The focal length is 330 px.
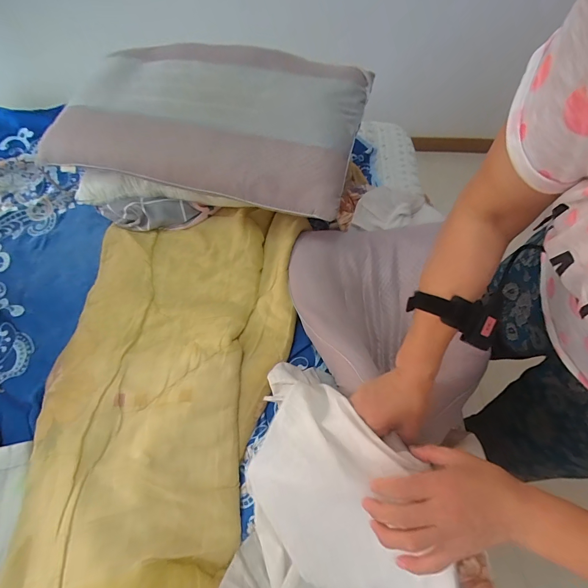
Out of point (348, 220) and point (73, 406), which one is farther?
point (348, 220)

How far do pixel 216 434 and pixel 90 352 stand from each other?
296mm

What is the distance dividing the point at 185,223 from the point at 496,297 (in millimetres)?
636

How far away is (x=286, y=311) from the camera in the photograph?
2.303 ft

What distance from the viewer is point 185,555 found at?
49.9 centimetres

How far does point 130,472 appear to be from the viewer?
537mm

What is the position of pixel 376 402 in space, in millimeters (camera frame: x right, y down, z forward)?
(103, 135, 417)

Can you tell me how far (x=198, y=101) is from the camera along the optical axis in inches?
26.38

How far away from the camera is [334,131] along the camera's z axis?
24.26 inches

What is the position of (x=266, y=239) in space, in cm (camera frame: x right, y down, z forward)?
(-6.4, -12.8, 78.0)

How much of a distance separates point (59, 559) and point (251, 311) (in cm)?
48.2

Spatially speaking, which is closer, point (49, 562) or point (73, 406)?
point (49, 562)

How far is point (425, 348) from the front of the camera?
399mm

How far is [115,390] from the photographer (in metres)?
0.61

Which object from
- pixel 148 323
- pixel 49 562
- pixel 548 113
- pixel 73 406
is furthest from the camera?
pixel 148 323

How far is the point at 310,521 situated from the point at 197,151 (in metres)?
0.66

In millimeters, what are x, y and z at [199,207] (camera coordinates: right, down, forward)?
(-213, -196, 756)

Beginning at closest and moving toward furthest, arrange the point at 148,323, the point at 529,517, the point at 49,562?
the point at 529,517 < the point at 49,562 < the point at 148,323

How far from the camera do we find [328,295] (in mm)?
687

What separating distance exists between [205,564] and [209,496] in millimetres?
97

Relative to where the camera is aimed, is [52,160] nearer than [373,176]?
Yes

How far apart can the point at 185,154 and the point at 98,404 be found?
50.2 centimetres

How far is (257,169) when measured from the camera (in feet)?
2.00
